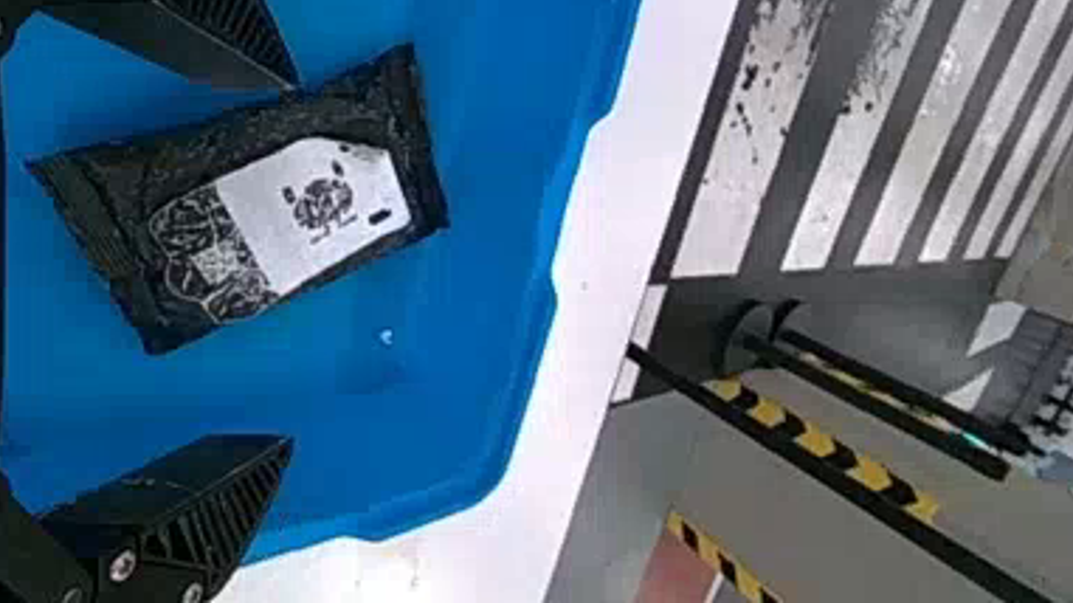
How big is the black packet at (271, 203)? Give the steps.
True span ≈ 13.5 cm
Endpoints: (90, 260), (429, 154)
Apparent span = √((429 − 90)² + (260 − 154)²) = 355 px
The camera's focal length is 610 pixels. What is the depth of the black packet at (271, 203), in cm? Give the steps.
Depth = focal length × true span / apparent span = 610 × 13.5 / 355 = 23.2 cm
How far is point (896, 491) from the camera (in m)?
1.961
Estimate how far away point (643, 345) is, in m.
1.970
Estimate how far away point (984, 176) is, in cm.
367.3
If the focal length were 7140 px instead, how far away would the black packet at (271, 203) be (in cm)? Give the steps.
Depth = focal length × true span / apparent span = 7140 × 13.5 / 355 = 271.5 cm
